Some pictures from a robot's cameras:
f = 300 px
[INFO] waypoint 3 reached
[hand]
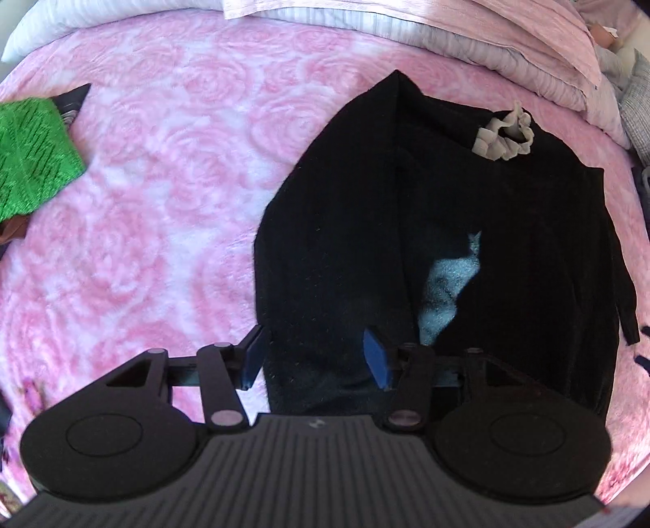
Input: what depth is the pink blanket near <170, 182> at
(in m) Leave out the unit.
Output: 0.312
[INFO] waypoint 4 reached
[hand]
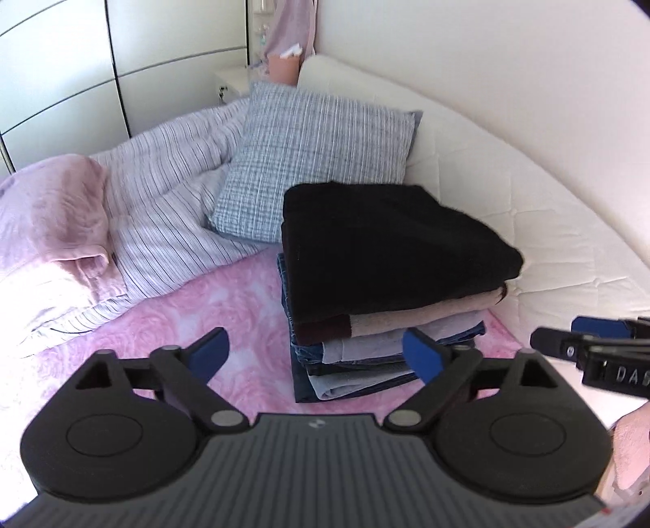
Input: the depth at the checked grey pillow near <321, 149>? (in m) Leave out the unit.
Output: 0.574
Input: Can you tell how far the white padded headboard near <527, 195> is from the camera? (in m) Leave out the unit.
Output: 0.462
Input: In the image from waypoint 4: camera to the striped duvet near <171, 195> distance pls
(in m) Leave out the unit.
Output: 0.625
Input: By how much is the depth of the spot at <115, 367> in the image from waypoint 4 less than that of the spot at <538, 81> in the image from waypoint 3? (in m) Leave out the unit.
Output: 0.277
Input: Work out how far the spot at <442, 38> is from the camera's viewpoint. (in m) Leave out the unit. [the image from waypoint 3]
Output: 0.341
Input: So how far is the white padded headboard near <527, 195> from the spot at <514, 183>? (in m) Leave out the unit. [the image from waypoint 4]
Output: 0.036
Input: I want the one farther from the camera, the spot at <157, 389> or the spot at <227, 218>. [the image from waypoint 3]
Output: spot at <227, 218>
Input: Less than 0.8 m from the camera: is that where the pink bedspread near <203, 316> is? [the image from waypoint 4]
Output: Yes.
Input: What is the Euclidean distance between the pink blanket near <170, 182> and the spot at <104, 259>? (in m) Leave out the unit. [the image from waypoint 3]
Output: 0.117
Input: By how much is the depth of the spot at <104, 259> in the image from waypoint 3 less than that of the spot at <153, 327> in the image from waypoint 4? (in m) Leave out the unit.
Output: 0.269
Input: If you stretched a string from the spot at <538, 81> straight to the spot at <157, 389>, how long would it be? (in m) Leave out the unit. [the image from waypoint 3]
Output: 0.624
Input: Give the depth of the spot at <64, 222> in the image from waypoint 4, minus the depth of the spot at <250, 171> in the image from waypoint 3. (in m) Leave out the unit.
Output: 0.152
